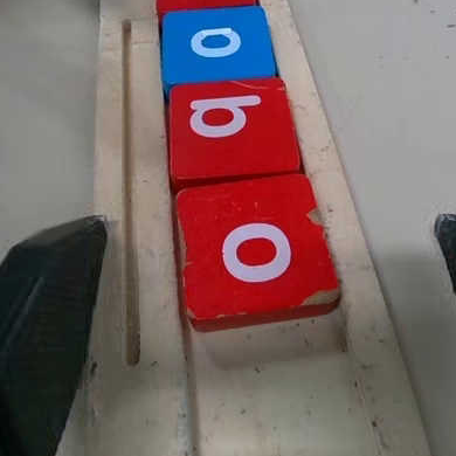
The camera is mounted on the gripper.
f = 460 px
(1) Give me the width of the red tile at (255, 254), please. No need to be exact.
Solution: 29 mm
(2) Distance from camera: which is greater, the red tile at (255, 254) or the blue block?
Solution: the blue block
